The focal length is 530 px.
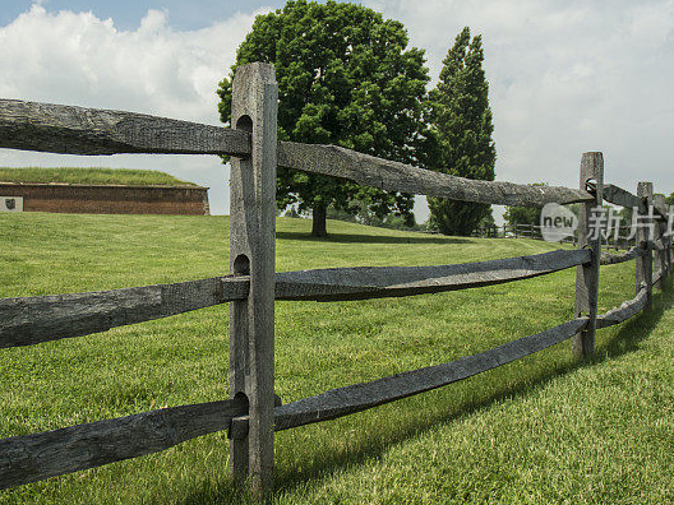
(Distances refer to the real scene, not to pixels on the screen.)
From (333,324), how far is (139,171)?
32.5 m

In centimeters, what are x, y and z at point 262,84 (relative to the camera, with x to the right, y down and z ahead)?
(-37, -82, 254)

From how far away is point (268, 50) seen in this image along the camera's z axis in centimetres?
2749

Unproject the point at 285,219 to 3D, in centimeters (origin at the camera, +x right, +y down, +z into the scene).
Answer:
(-372, -236, 3773)

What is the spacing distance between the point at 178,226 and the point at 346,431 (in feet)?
81.4

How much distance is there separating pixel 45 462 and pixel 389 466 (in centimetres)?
184

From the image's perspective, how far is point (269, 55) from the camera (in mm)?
27572

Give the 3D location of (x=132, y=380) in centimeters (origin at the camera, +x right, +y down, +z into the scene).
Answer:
(-181, 113, 469)

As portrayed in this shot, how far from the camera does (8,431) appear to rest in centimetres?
365

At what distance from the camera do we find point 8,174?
1280 inches

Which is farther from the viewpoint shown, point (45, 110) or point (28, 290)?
point (28, 290)

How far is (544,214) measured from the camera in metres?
46.1

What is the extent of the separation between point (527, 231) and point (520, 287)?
44.3 meters

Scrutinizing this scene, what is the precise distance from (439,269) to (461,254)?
15.3 meters

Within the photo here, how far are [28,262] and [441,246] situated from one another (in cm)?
1599

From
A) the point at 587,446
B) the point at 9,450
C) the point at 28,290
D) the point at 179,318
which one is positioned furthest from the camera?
the point at 28,290

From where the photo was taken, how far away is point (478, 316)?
316 inches

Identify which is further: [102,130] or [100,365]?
[100,365]

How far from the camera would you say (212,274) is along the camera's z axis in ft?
38.9

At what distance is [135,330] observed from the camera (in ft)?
22.5

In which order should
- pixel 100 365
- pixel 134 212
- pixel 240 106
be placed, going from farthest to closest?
pixel 134 212, pixel 100 365, pixel 240 106

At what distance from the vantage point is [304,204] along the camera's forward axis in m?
28.3

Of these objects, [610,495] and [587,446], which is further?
[587,446]
